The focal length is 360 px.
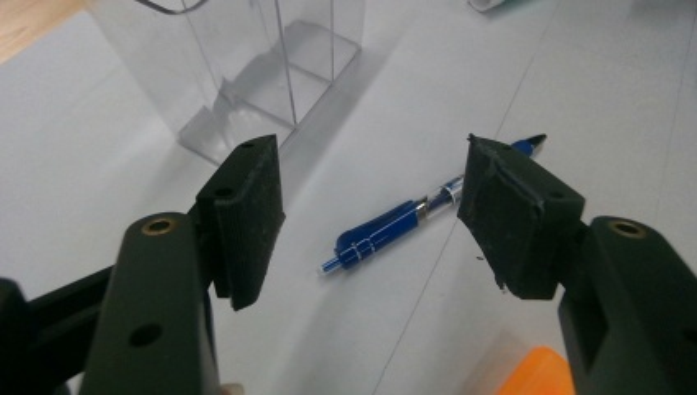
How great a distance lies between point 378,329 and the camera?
0.160 metres

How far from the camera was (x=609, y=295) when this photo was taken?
0.064m

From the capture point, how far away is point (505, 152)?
96mm

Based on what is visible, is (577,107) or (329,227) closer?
(329,227)

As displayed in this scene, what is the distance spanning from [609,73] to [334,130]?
7.52 inches

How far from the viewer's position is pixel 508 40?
0.251 metres

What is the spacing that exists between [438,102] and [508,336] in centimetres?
13.8

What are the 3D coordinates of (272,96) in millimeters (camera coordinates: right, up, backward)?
(-37, 49, -172)

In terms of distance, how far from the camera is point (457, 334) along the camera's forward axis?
0.159 metres

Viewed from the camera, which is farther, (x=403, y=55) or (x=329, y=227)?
(x=403, y=55)

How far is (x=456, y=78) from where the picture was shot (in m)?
0.233

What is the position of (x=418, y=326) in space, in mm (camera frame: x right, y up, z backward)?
(32, -58, -161)

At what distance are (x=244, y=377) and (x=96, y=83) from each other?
20.5 centimetres

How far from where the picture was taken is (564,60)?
0.243m

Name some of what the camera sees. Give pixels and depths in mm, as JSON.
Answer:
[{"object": "blue pen", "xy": [411, 226], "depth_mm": 179}]

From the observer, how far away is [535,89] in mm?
230

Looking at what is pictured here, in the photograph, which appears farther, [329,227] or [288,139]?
[288,139]

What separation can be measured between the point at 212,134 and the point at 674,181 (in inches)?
9.90
